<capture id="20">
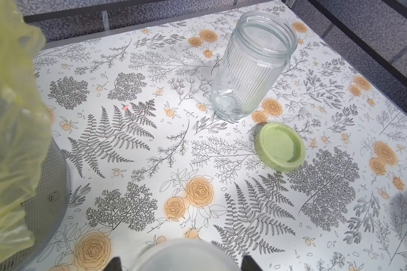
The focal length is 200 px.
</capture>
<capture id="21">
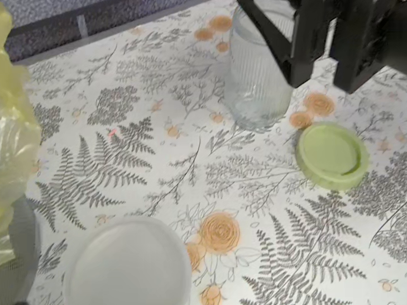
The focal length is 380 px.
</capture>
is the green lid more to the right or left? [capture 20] right
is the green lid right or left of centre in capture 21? right
